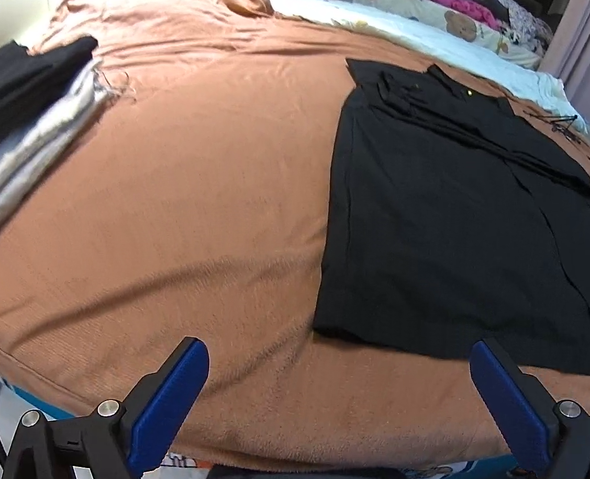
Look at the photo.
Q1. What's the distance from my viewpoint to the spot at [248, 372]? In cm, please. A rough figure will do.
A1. 17 cm

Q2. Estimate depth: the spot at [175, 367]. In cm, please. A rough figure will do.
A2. 9 cm

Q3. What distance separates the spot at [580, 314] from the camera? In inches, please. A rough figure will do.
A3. 8 in

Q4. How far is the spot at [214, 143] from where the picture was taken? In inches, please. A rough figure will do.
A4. 12 in

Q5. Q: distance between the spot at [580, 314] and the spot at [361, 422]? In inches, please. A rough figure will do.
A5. 10 in

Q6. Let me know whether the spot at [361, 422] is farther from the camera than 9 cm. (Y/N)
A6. Y

